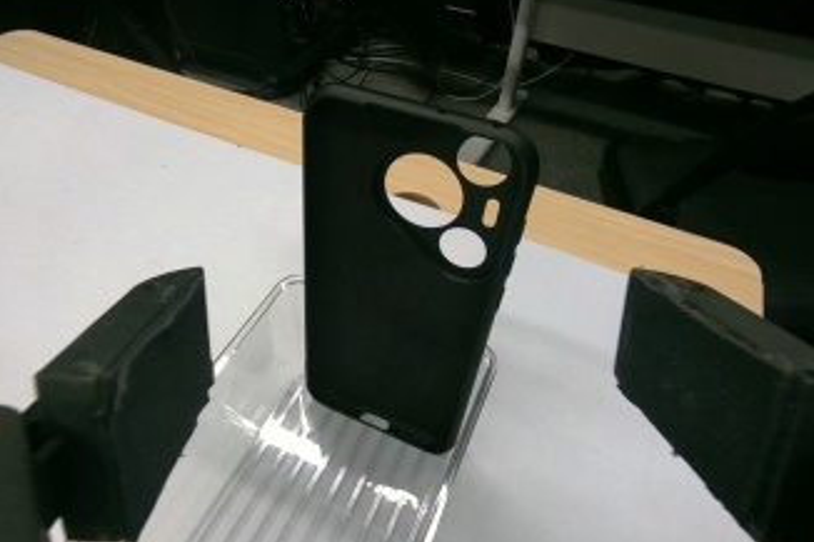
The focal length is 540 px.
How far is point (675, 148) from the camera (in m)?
0.862
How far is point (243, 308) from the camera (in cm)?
32.4
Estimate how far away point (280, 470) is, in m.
0.253
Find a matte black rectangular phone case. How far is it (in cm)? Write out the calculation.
Location: (400, 305)
Opposite edges: (305, 243), (500, 298)
Span in pixels = √((500 − 305)² + (298 − 243)²) = 203 px
Actual span ≈ 7.6 cm
Depth = focal length × actual span ÷ span in pixels = 540 × 7.6 ÷ 203 = 20.2 cm
